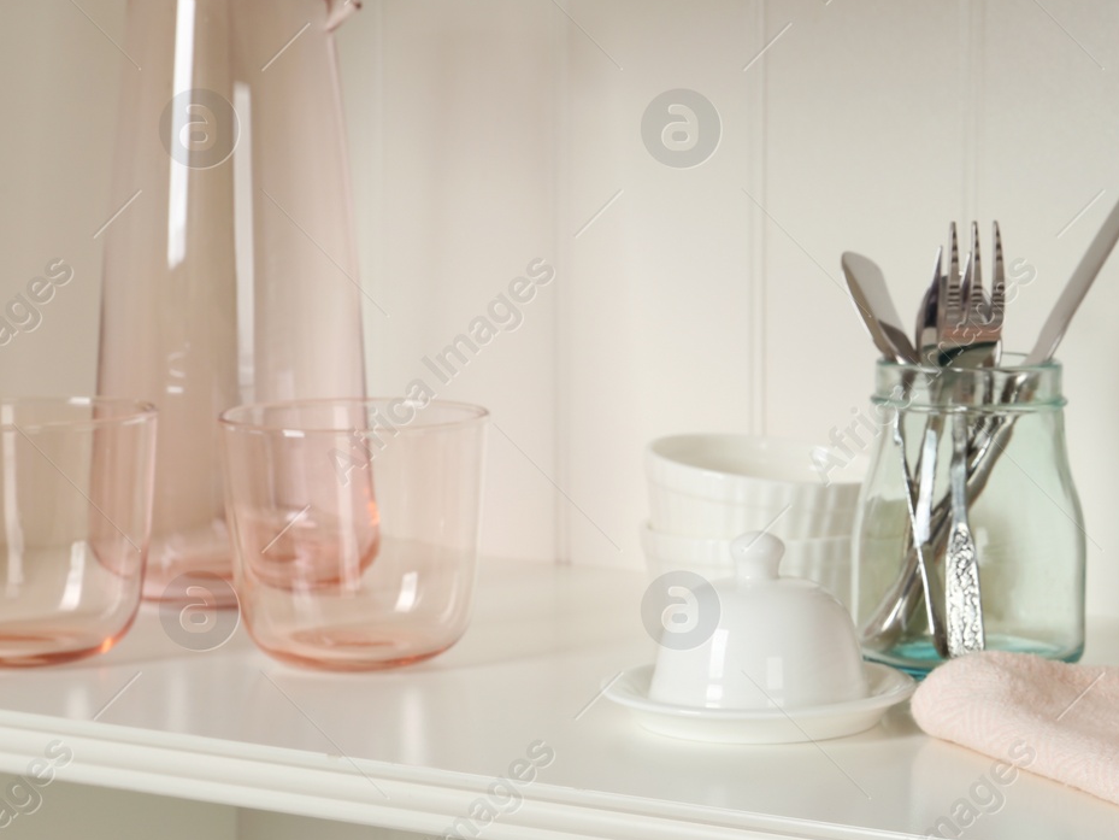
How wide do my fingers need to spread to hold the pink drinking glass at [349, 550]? 9.6 cm.
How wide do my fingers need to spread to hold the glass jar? 8.5 cm.
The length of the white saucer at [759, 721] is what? 11.0 cm.
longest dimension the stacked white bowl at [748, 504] 8.3 cm.
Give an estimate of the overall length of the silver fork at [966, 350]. 16.4 cm.
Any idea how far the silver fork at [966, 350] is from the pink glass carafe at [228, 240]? 32.3 cm.
